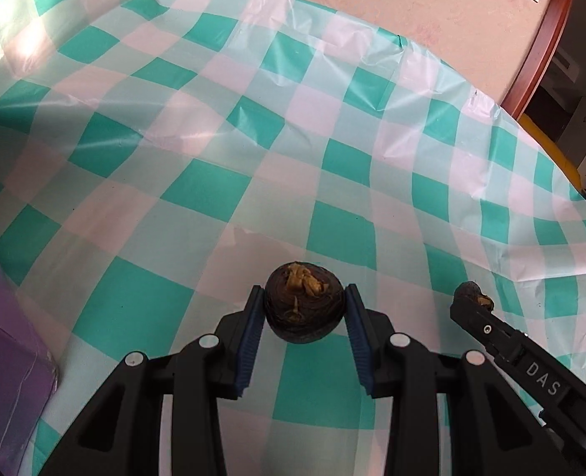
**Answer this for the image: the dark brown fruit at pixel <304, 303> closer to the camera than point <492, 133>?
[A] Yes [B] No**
[A]

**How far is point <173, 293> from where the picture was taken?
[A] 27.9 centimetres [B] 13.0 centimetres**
[B]

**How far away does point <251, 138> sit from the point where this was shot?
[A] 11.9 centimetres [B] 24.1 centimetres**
[B]

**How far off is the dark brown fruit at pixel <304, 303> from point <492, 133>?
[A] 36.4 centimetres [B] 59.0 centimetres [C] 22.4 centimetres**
[A]

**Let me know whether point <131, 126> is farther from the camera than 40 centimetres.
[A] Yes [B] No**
[B]

